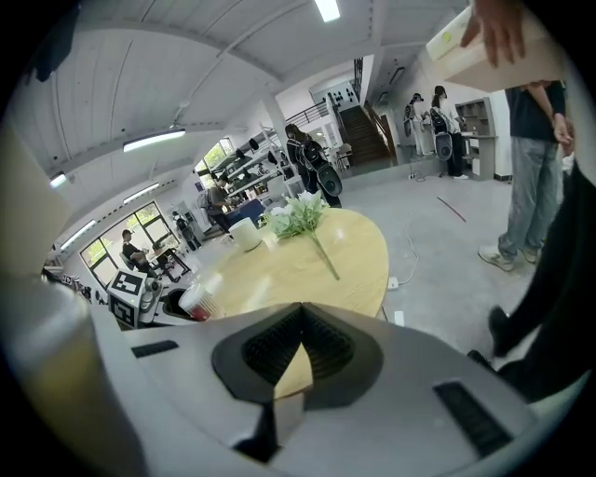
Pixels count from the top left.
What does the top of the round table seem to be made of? It seems to be made of light-coloured wood or a wood-like laminate.
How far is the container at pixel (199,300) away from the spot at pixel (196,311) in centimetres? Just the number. 2.1
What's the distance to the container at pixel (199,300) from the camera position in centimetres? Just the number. 19.2
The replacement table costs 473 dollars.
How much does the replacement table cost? 473 dollars
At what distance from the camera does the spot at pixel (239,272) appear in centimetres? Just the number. 35.8
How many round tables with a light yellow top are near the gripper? There is one round table with a light yellow top.
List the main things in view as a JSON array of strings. ["round table", "white flowers with green leaves", "white mug", "people", "staircase", "windows", "ceiling lights", "gripper"]
